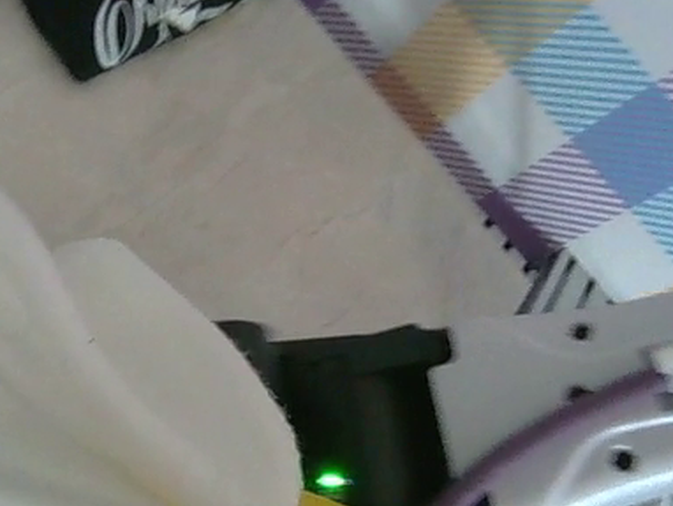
If you stretched a string from the spot at pixel (404, 64) straight to the spot at pixel (478, 120), how long would it be?
A) 37cm
B) 18cm
C) 5cm
D) 9cm
=> D) 9cm
Quick one: the spot at pixel (340, 290) nearer the lens than the spot at pixel (207, 312)?
A) No
B) Yes
=> A) No
Estimate the camera's range to the spot at pixel (582, 163).
A) 32cm
B) 68cm
=> B) 68cm
Given the spot at pixel (478, 120) and the spot at pixel (358, 212), return the one farther from the camera.
A) the spot at pixel (478, 120)
B) the spot at pixel (358, 212)
=> A) the spot at pixel (478, 120)
Based on this photo, what's the distance between the spot at pixel (358, 212) and the spot at pixel (340, 290)?
A) 12cm
B) 5cm
C) 19cm
D) 8cm
=> D) 8cm
Could you tell me how far apart the spot at pixel (582, 163) and the spot at pixel (370, 133) really are?
A) 69cm
B) 21cm
C) 38cm
=> B) 21cm
What's the depth of the spot at pixel (370, 133) in this frame?
A) 33cm
B) 63cm
=> B) 63cm
Where along the depth axis is the spot at pixel (404, 64), counting from the camera?
A) 632cm
B) 72cm
C) 148cm
D) 306cm
=> B) 72cm
